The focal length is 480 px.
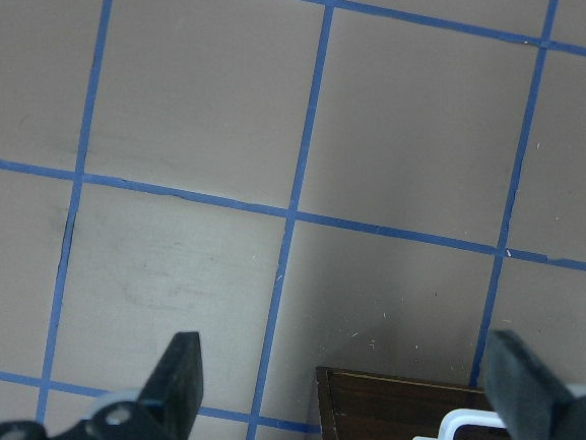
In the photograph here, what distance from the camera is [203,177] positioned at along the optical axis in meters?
0.531

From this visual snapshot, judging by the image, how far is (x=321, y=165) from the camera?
1.737 ft

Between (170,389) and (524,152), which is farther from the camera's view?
(524,152)

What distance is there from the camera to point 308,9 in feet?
1.718

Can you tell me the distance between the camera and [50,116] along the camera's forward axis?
0.531m

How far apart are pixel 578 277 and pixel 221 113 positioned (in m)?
0.445

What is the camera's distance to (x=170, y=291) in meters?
0.535

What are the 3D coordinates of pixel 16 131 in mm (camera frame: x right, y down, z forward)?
(-303, -97, 532)

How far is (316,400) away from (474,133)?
13.57 inches

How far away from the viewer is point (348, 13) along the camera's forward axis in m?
0.523

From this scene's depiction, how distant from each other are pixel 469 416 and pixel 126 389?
1.206ft

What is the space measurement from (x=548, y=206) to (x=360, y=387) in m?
0.293

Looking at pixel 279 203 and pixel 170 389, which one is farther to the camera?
pixel 279 203

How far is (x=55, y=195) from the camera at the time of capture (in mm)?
533

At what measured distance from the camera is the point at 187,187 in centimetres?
53.2

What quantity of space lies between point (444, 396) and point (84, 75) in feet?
1.716

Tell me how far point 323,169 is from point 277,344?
0.204 m

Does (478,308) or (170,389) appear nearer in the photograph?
(170,389)

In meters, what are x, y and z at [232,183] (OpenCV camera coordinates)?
(-0.068, -0.041, 0.531)

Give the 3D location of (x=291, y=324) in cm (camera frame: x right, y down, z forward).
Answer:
(-0.1, 11.8, 53.5)

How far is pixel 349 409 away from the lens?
443mm
